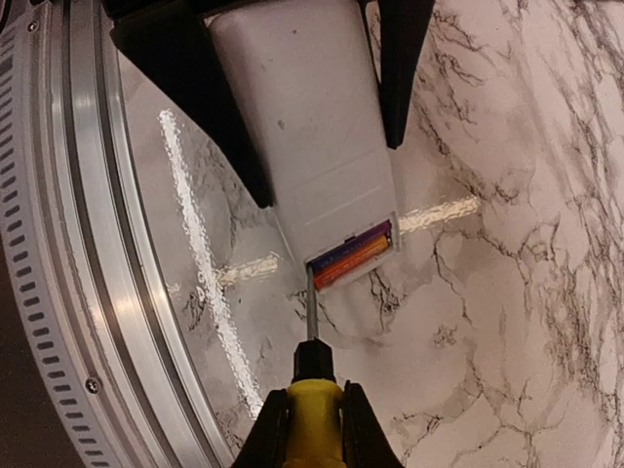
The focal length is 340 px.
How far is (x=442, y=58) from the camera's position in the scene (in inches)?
7.19

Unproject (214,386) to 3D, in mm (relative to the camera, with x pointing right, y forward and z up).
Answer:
(-53, 179, -91)

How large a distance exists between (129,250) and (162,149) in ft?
0.202

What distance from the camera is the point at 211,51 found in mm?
73

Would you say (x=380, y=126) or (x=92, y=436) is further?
(x=92, y=436)

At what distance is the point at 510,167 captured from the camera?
0.183 metres

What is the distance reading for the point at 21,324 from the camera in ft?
0.575

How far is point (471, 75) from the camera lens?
0.183 metres

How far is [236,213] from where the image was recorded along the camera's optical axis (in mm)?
179

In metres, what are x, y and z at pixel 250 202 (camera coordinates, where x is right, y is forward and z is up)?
(-0.029, 0.179, 0.016)

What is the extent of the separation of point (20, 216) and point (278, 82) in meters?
0.207

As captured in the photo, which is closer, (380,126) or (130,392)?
(380,126)

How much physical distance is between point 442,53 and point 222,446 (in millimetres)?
286

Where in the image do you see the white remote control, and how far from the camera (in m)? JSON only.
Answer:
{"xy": [310, 136], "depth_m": 0.114}

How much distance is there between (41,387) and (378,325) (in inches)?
9.53

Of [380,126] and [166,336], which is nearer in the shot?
[380,126]

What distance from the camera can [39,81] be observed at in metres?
0.177

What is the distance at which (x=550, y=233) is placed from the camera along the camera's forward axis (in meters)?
0.183
